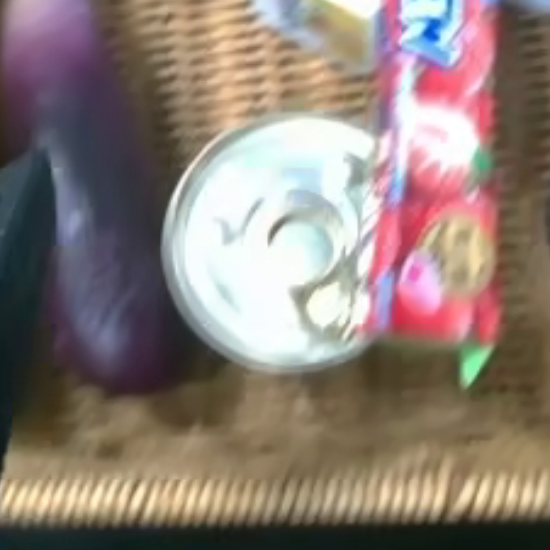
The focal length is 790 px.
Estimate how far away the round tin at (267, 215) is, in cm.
20.6
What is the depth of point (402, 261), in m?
0.176
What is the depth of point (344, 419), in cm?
23.0
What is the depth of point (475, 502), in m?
0.163
